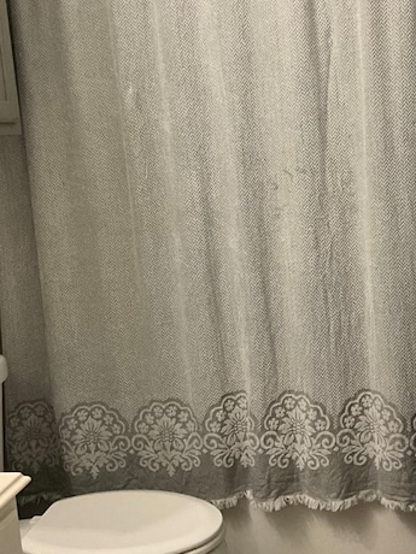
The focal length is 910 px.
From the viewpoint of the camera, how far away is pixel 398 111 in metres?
2.12

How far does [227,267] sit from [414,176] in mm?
518

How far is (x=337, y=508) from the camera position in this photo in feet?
7.55

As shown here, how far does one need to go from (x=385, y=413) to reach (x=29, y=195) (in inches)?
42.4

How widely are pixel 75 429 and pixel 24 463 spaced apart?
205 millimetres

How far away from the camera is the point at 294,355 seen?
229 centimetres

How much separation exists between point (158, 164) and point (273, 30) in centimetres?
44

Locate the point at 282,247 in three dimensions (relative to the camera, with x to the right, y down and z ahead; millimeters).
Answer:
(187, -74, 2256)

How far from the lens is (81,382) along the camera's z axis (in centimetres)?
242

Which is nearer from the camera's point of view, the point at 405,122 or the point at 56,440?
the point at 405,122

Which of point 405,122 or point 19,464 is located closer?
point 405,122

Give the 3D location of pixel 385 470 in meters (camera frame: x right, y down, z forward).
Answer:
(0.44, 0.48, 2.26)

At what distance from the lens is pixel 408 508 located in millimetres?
2268

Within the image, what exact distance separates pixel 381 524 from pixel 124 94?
1286mm

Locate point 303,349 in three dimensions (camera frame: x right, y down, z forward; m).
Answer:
(0.24, 0.18, 2.26)

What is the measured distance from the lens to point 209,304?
2325 mm

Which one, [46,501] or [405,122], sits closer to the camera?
[405,122]

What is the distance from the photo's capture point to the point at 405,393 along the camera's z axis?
7.27ft

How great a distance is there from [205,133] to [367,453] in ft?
2.96

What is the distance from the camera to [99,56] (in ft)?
7.49

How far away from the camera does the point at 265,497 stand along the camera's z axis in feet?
7.74
